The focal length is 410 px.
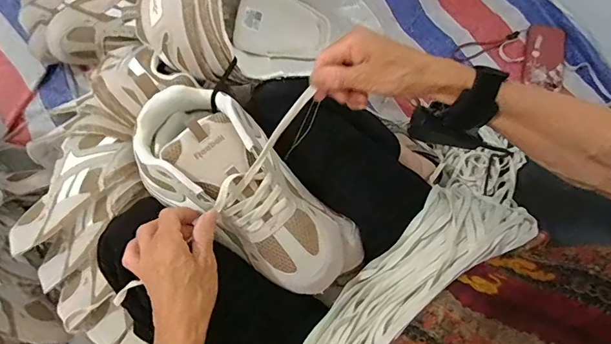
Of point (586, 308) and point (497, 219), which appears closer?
point (586, 308)

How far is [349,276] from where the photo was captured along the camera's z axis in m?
0.479

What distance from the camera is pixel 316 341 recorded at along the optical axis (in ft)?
1.348

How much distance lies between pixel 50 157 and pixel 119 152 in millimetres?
203

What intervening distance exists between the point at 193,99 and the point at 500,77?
300 millimetres

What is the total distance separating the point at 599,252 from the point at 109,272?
1.440ft

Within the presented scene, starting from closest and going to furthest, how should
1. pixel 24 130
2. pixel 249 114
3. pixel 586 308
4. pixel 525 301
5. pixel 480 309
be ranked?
1. pixel 586 308
2. pixel 525 301
3. pixel 480 309
4. pixel 249 114
5. pixel 24 130

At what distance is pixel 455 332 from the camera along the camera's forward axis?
33.3 cm

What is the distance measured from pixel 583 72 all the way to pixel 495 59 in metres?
0.171

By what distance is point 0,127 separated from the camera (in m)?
0.804

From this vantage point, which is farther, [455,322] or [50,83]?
[50,83]

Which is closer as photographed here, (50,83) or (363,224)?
(363,224)

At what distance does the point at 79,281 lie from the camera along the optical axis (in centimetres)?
54.0

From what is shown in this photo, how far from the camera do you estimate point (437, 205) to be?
45.0 centimetres

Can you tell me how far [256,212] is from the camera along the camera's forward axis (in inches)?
16.18

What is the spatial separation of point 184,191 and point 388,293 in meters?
0.226

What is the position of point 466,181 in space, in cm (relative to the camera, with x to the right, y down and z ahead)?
(28.2, 1.6, 71.8)

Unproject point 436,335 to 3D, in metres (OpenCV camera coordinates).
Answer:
(0.108, 0.135, 0.339)

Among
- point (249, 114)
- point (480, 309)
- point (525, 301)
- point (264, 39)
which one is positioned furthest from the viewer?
point (264, 39)

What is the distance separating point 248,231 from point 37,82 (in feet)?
2.194

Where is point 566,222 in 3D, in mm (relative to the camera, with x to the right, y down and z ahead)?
(432, 83, 678)

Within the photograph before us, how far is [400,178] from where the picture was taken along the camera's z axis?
18.95 inches

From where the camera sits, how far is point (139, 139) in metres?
0.414
